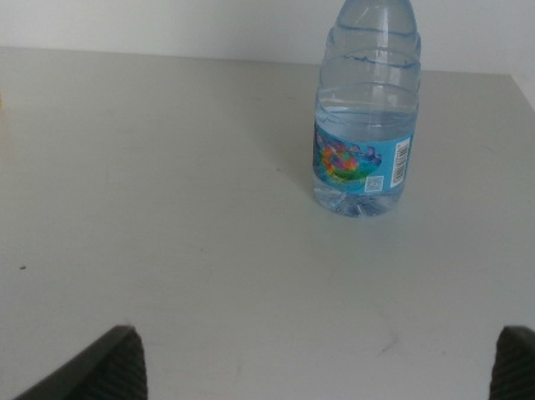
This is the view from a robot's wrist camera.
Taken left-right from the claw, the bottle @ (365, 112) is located 0.037 m right.
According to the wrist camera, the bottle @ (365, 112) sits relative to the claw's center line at 0.007 m up.
